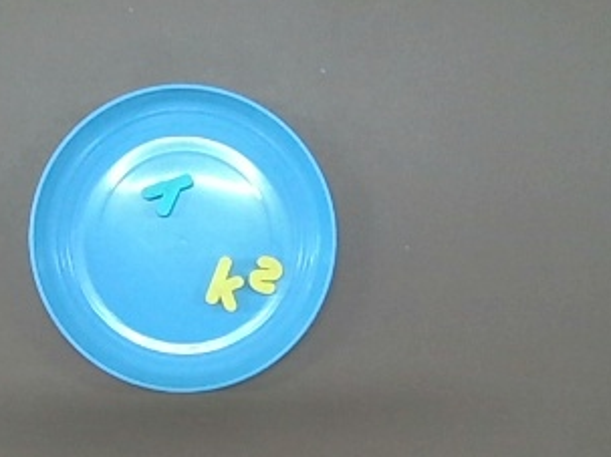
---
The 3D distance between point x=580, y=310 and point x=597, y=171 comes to 94 millimeters.
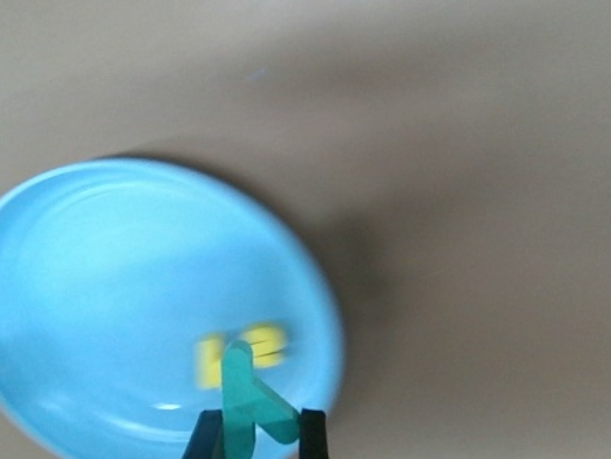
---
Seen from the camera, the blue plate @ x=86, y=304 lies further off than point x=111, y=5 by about 52 millimeters.
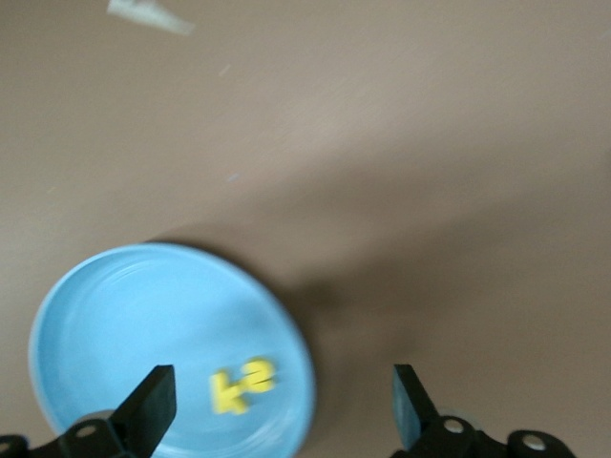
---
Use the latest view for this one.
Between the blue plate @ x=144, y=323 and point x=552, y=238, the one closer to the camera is point x=552, y=238.
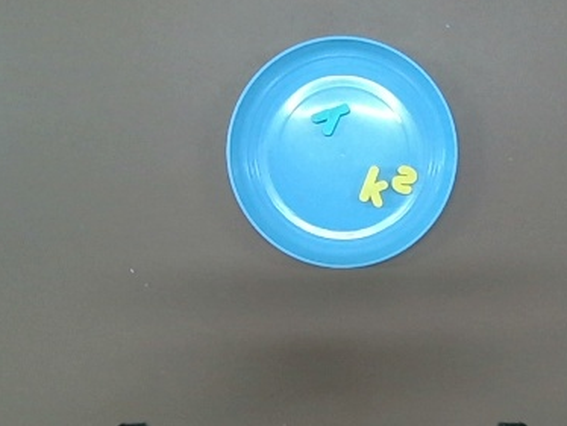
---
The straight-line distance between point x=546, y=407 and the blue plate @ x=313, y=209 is 288 millimeters.
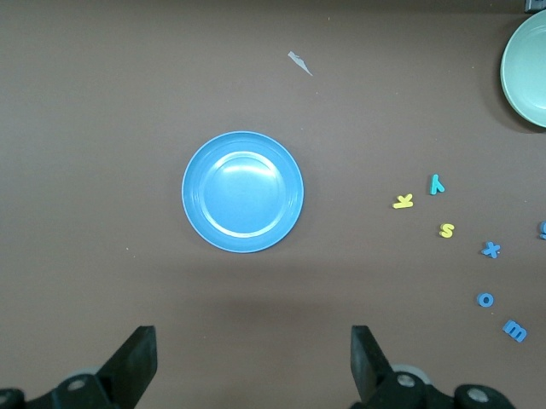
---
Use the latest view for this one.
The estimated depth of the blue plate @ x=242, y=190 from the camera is 556 millimeters.
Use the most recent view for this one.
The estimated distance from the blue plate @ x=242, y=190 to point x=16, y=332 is 464 millimeters.
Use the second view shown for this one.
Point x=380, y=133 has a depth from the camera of 245 millimeters.
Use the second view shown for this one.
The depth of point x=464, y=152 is 246 millimeters.
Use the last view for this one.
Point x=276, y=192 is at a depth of 556 millimeters.
